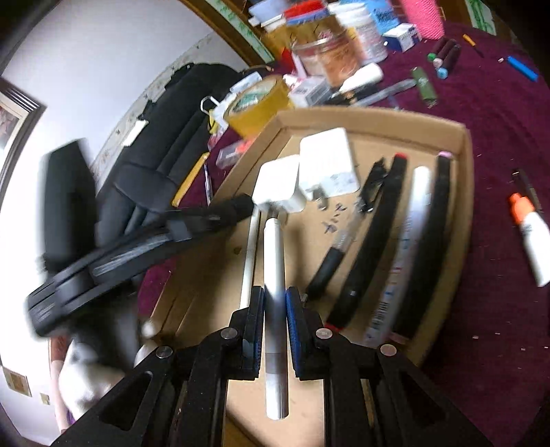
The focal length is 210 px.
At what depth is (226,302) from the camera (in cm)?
18.9

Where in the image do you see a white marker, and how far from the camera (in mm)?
(274, 275), 118 mm

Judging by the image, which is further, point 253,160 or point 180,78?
point 180,78

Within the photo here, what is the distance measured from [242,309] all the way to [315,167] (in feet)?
0.405

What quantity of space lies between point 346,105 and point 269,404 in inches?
11.16

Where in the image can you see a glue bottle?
(531,234)

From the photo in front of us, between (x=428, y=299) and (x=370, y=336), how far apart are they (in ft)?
0.135

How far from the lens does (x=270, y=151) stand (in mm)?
231

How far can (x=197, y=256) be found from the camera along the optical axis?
0.211 metres

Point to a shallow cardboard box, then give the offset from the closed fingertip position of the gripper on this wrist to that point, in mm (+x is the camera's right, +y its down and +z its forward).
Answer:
(378,115), offset (88, -137, 8)

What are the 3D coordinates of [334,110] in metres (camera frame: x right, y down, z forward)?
(0.058, -0.117, 0.163)

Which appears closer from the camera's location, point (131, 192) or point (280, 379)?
point (280, 379)

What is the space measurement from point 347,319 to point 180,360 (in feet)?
0.319

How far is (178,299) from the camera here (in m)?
0.208

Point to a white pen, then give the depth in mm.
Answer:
(413,224), 115 mm

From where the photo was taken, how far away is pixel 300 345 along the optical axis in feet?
0.234

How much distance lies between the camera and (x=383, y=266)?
127 millimetres

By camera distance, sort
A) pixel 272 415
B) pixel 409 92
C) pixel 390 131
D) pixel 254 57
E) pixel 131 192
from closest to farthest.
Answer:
1. pixel 272 415
2. pixel 390 131
3. pixel 409 92
4. pixel 131 192
5. pixel 254 57

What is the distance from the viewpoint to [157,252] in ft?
0.280

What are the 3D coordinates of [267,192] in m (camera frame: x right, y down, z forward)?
(-0.003, -0.039, 0.183)

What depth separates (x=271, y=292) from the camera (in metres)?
0.114
